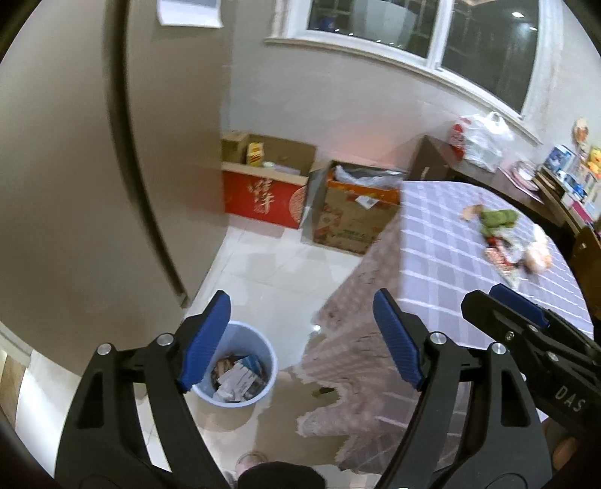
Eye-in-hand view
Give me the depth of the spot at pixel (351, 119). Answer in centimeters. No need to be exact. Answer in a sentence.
The camera sees the spot at pixel (351, 119) at a depth of 102 cm.

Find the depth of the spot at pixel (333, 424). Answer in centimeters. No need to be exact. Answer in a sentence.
The estimated depth of the spot at pixel (333, 424) from the camera is 28 cm.

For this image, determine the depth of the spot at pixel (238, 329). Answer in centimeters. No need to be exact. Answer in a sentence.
In camera coordinates, the spot at pixel (238, 329) has a depth of 59 cm.

